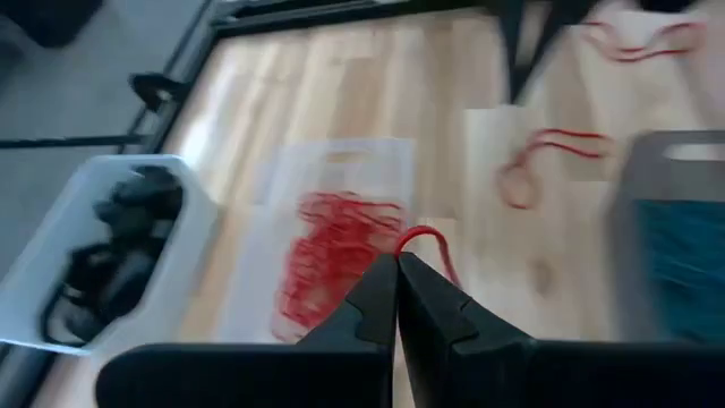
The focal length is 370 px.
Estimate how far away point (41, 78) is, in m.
2.649
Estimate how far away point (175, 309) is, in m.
0.361
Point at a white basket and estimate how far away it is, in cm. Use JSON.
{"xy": [71, 228], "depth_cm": 38.7}
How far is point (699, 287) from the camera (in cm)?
26.5
